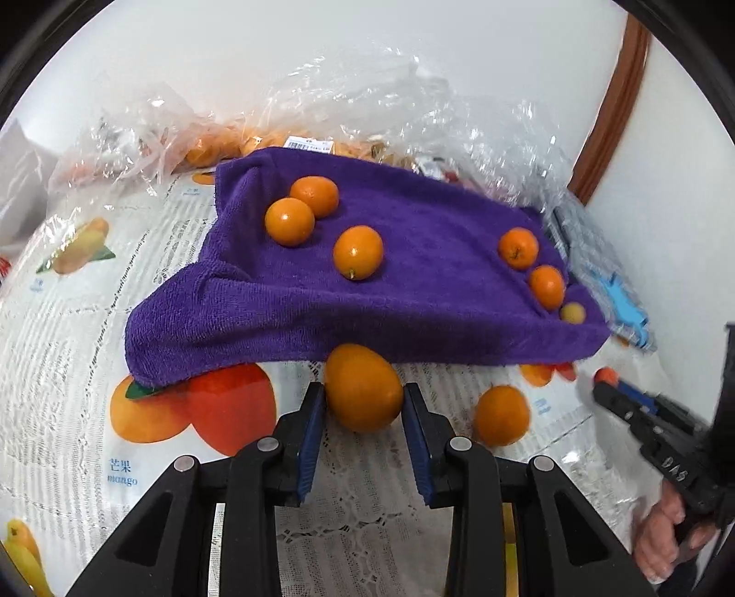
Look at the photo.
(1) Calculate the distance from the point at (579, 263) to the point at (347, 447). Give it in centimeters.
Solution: 39.3 centimeters
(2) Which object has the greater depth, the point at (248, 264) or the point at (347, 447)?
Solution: the point at (248, 264)
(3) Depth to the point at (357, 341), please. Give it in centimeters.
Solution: 13.6 centimeters
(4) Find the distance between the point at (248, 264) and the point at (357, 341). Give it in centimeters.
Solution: 7.9 centimeters
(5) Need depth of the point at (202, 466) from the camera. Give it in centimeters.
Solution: 6.8 centimeters
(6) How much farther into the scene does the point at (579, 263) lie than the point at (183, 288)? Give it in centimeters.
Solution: 20.9 centimeters
